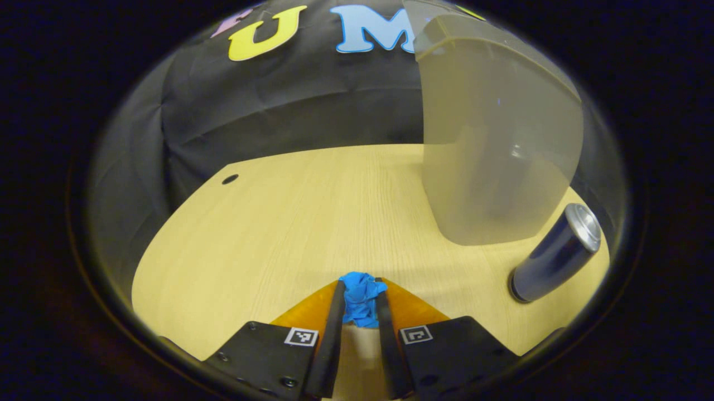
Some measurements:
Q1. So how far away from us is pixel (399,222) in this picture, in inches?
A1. 8.7 in

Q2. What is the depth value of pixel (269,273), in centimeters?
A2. 16.9 cm

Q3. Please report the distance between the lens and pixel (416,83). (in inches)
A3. 13.4 in

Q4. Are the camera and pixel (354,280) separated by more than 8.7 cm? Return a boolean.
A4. True

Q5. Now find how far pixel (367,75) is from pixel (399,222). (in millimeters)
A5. 439 mm

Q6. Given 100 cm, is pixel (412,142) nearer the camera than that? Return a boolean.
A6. True

